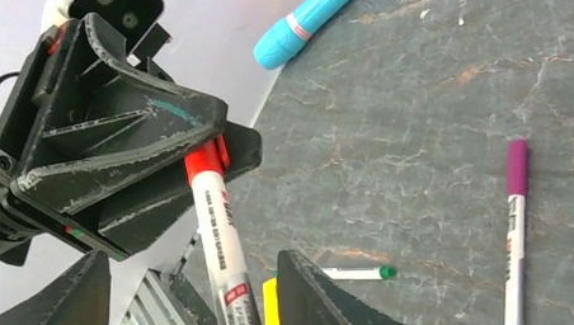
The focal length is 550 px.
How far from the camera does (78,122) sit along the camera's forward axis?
0.219 m

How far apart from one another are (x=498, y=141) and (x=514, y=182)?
0.146 feet

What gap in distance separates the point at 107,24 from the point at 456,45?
0.347m

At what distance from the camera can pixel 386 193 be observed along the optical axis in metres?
0.504

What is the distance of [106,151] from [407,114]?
1.215ft

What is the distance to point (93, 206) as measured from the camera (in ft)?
0.665

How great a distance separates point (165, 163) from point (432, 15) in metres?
0.426

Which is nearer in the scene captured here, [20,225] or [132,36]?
[20,225]

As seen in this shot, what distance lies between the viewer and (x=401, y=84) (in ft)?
1.777

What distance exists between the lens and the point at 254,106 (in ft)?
2.371

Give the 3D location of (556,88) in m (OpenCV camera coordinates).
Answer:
(0.188, -0.051, 0.426)

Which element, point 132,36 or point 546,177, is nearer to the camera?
point 132,36

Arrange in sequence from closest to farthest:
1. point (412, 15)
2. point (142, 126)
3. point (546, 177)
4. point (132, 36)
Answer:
point (142, 126)
point (132, 36)
point (546, 177)
point (412, 15)

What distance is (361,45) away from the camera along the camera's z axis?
60.7cm

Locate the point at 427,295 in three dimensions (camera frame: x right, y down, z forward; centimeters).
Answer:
(10.6, 10.3, 43.6)

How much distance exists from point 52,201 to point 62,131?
0.027 meters

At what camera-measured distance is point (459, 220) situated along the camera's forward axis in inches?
17.35

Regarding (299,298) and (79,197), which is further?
(79,197)

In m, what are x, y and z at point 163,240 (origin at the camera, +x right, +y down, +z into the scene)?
(-0.179, 0.113, 0.771)

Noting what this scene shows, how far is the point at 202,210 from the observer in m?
0.156

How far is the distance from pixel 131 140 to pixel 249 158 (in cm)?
4.2

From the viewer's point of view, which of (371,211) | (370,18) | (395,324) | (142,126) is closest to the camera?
(395,324)

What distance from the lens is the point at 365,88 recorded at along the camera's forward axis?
57.8 cm
